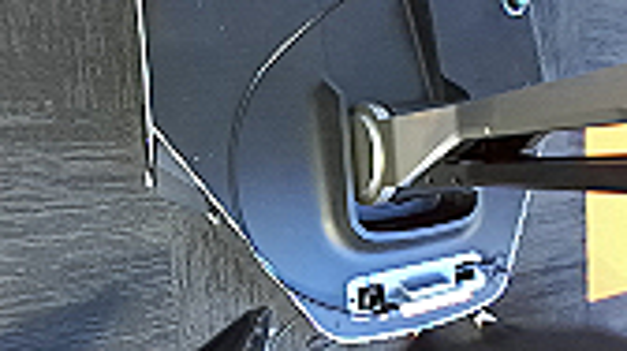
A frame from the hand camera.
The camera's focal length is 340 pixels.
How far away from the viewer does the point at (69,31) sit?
59.6 cm.
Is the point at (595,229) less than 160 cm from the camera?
Yes.
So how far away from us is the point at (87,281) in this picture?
About 62.2 cm from the camera.
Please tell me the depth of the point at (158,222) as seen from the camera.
65.8 cm, roughly.
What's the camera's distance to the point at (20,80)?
Estimated at 57.6 cm.
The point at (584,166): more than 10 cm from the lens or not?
Yes.
